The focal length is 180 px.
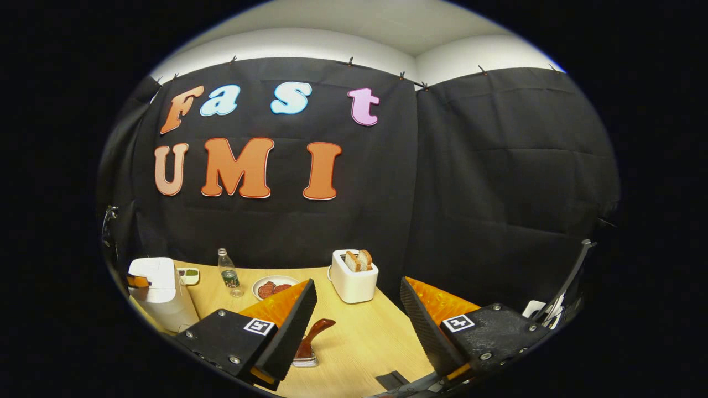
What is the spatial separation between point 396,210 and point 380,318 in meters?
0.67

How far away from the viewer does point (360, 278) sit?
512 mm

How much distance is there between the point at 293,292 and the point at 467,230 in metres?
0.83

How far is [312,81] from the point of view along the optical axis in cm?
70.6

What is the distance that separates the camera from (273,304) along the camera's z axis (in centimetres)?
8.9

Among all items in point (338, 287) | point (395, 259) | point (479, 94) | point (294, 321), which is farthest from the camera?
point (395, 259)

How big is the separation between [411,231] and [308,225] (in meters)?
0.58

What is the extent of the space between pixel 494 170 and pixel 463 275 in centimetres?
58.1

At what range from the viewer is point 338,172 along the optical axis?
2.765 feet

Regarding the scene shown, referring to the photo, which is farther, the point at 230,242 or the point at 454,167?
the point at 454,167

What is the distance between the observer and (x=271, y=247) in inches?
30.52

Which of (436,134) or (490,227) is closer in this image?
(490,227)

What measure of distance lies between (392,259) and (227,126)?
4.075 feet

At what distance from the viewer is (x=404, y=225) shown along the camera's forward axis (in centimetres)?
102.7

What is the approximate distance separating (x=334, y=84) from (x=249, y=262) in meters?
1.15

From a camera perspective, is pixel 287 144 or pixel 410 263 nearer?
pixel 287 144

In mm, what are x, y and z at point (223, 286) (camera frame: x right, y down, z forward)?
(-542, 384, 492)

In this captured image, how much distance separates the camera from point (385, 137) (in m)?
0.90

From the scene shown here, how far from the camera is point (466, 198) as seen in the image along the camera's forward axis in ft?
2.42

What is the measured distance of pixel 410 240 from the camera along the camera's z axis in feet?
3.28

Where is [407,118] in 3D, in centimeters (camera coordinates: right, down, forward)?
(30.4, -57.8, 93.3)

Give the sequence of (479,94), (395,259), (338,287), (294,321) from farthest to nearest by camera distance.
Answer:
(395,259) > (479,94) > (338,287) > (294,321)

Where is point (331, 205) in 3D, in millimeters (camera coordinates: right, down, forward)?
(-124, 14, 859)
